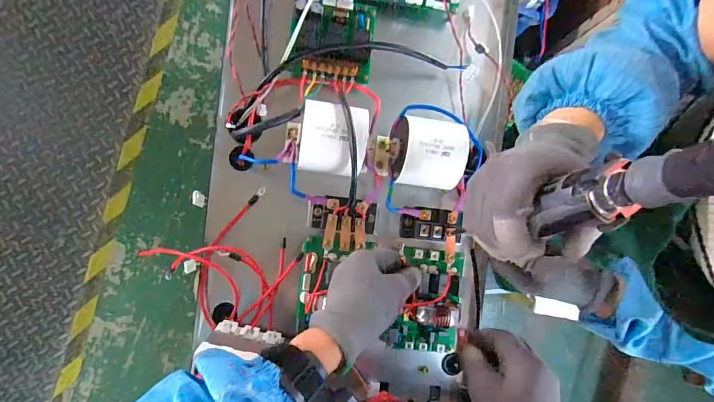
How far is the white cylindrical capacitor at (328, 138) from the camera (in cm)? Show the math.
Edge pixels: (338, 104), (328, 174)
Physical size ≈ 8.0 cm
Apparent size = √((338 − 328)² + (174 − 104)²) = 71 px
Focal length ≈ 390 px
Distance from the camera = focal length × physical size ÷ apparent size = 390 × 8.0 ÷ 71 = 43.9 cm
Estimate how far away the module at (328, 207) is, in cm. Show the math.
Edge pixels: (310, 211), (375, 219)
Physical size ≈ 8.1 cm
Apparent size = √((375 − 310)² + (219 − 211)²) = 65 px
Distance from the camera = focal length × physical size ÷ apparent size = 390 × 8.1 ÷ 65 = 48.6 cm
